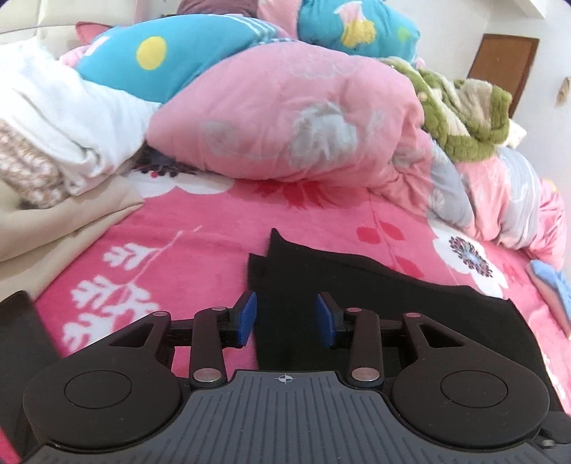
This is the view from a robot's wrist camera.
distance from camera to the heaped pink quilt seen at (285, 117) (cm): 30.5
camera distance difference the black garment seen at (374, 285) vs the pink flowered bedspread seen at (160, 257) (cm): 6.7
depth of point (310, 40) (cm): 49.4
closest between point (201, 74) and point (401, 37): point (201, 74)
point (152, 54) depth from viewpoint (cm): 30.0
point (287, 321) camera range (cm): 20.6
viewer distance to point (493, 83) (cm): 157.6
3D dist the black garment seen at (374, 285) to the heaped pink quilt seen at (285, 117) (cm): 22.3
